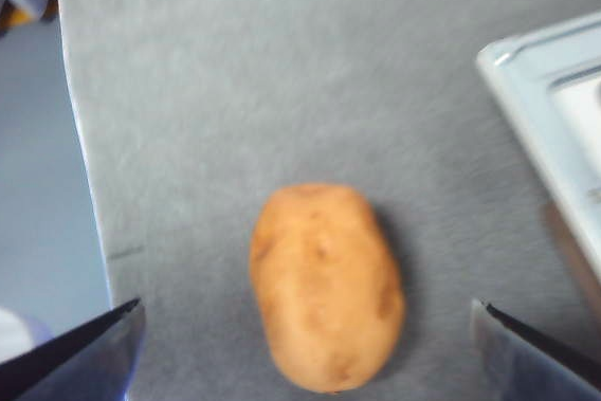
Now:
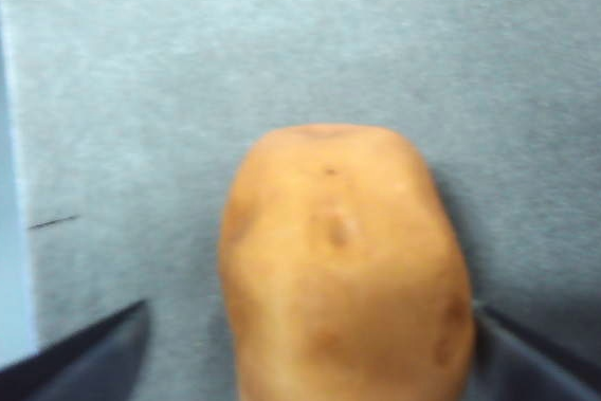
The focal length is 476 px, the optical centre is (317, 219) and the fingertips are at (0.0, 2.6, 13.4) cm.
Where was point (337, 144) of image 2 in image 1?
[317, 198]
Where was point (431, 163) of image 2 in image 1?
[378, 203]
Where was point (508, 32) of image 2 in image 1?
[425, 116]
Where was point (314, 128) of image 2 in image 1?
[303, 188]
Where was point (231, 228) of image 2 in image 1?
[257, 251]
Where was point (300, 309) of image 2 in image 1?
[302, 294]
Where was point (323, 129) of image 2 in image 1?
[308, 189]
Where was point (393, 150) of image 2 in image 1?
[349, 200]
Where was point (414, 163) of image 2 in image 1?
[362, 207]
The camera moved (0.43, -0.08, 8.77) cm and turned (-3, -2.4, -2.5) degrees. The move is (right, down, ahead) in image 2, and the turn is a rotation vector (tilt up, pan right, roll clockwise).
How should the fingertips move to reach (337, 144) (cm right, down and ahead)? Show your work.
Match in image 1: (317, 198)
Lens distortion: small
Corrected for the turn = (317, 198) rotated by (3, 2.4, 2.5) degrees = (338, 173)
Shift in y = 173 − 144 = 29 px
Pixels from centre = 173 − 219 = -46 px
Depth = (focal length × move down − pixels from centre × move ahead) / shift = (476 × (-0.08) − (-46) × 8.77) / 29 = (-38.08 − (-403.42)) / 29 = 365.34 / 29 = 12.6 cm
Right of the camera = (x − centre x) × depth / focal length = (337 − 317) × 12.6 / 476 = 0.5 cm
Down from the camera = (y − centre y) × depth / focal length = (144 − 219) × 12.6 / 476 = -2.0 cm
From the fingertips = (right, down, depth) − fingertips = (0.5, -2.0, 12.6) − (0.0, 2.6, 13.4) = (0.5, -4.6, -0.8) cm
Is that point where the fingertips would close? no
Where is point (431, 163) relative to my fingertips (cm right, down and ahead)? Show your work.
Match in image 1: (378, 203)
Lens distortion: small
Corrected for the turn = (378, 203) rotated by (3, 2.4, 2.5) degrees = (400, 181)
Shift in x = 400 − 431 = -31 px
Pixels from centre = 400 − 317 = 83 px
Depth = (focal length × move right − pixels from centre × move ahead) / shift = (476 × 0.43 − 83 × 8.77) / (-31) = (204.68 − 727.91) / (-31) = -523.23 / (-31) = 16.9 cm
Right of the camera = (x − centre x) × depth / focal length = (431 − 317) × 16.9 / 476 = 4.0 cm
Down from the camera = (y − centre y) × depth / focal length = (163 − 219) × 16.9 / 476 = -2.0 cm
From the fingertips = (right, down, depth) − fingertips = (4.0, -2.0, 16.9) − (0.0, 2.6, 13.4) = (4.0, -4.6, 3.5) cm
Is that point where the fingertips would close? no
